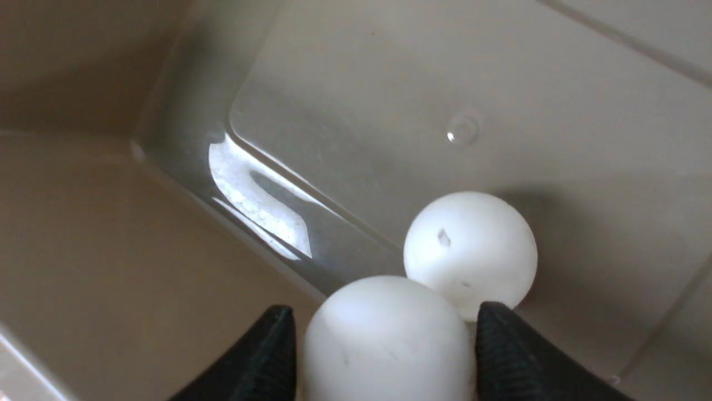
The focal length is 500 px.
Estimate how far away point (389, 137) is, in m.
0.18
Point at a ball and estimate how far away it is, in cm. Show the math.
Pixel: (386, 338)
Endpoints: (305, 338), (468, 338)
Size in pixels = 468 - 305 = 163 px
Real size ~ 3.5 cm
Depth = focal length * real size / size in pixels = 500 * 3.5 / 163 = 10.7 cm
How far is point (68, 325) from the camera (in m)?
0.13
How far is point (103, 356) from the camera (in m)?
0.13
